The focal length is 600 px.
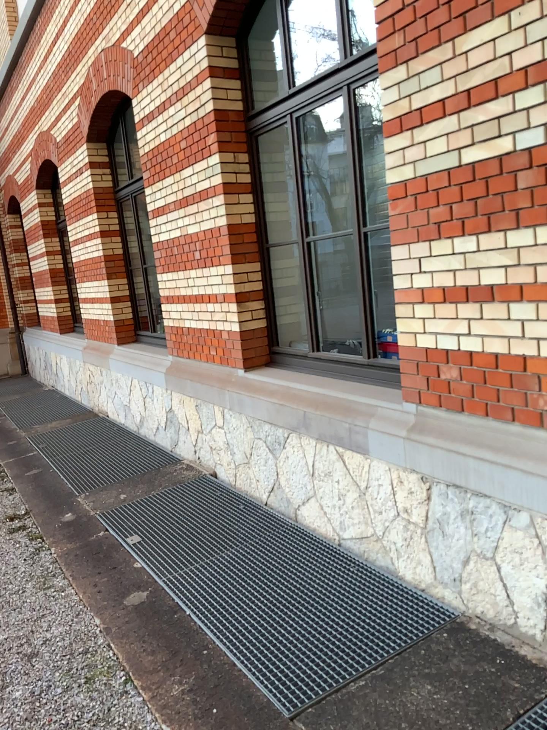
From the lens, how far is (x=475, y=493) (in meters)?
2.59

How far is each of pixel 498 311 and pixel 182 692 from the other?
1.99m

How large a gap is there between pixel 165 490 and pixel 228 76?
3.10 metres

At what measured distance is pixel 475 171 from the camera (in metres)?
2.40

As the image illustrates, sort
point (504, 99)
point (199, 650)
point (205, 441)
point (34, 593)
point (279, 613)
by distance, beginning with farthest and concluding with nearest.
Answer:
1. point (205, 441)
2. point (34, 593)
3. point (279, 613)
4. point (199, 650)
5. point (504, 99)

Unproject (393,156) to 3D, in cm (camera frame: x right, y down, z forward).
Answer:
(55, -92, 277)

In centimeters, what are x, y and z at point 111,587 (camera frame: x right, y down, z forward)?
(-89, 127, 333)

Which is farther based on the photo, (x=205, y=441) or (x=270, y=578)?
(x=205, y=441)

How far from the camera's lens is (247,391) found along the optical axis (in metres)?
4.30

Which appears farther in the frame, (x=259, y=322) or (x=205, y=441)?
(x=205, y=441)

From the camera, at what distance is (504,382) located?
2490mm

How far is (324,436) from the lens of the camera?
352 centimetres

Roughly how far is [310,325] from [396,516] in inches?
74.7

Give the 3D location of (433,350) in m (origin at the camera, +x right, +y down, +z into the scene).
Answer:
(0.75, -0.03, 2.80)

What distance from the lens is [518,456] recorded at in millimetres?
2428

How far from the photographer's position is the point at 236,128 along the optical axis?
4.33 meters

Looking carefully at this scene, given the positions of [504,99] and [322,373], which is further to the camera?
[322,373]

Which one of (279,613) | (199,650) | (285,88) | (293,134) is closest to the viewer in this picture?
(199,650)

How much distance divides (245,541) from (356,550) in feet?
2.29

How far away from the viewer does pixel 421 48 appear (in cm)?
254

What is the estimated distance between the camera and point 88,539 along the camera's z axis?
4.00 m

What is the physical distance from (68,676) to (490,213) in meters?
2.64

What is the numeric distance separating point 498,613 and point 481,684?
40cm
